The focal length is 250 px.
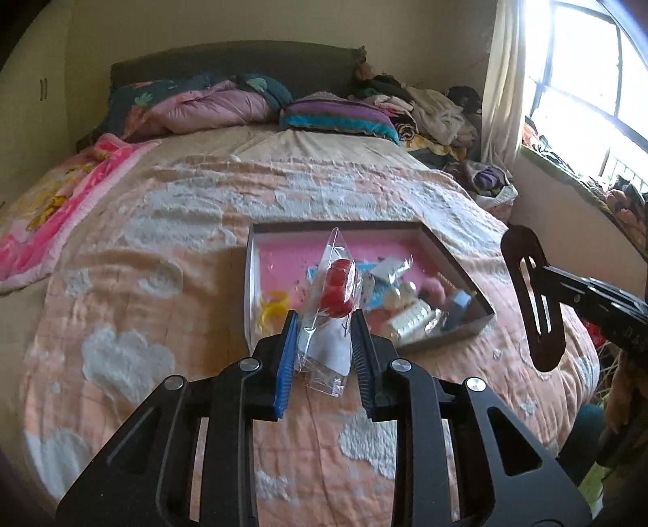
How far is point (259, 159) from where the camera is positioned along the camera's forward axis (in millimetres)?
688

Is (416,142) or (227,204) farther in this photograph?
(416,142)

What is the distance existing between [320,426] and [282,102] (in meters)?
1.355

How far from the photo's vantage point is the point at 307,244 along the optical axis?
1.294 ft

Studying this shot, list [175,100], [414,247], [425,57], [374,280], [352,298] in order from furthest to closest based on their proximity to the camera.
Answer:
[425,57] > [175,100] > [414,247] > [374,280] > [352,298]

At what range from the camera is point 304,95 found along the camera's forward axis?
1643mm

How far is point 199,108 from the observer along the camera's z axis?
3.080 feet

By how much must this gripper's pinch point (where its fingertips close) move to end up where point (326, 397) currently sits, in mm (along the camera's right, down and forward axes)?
(3, 100, 85)

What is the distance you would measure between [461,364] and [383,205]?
0.387 meters

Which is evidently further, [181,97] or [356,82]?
[356,82]

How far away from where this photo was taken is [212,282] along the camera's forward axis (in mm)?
303

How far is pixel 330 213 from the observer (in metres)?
0.490

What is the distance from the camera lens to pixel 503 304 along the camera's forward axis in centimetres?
33.3

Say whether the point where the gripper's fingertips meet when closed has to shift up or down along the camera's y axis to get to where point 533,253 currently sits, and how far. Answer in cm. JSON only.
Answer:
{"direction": "up", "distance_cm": 3.8}

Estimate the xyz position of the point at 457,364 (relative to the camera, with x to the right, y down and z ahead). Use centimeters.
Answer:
(16.4, 13.0, 25.4)

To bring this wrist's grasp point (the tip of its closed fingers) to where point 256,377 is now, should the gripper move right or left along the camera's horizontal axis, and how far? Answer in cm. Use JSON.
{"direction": "left", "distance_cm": 2.2}

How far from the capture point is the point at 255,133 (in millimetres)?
998

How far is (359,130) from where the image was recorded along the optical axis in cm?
111.1

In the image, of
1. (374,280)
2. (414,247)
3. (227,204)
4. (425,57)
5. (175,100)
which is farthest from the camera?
(425,57)

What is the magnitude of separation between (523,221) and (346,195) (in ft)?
5.437

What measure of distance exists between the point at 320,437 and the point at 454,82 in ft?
8.363

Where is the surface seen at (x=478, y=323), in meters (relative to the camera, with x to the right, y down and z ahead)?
(0.193, 0.082, 0.261)

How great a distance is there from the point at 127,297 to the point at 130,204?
1.020 feet

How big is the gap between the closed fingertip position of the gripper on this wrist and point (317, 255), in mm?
251

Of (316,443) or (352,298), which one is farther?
(316,443)

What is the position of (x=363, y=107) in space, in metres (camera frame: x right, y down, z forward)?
(0.208, -0.782, 1.117)

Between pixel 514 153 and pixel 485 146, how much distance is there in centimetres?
23.9
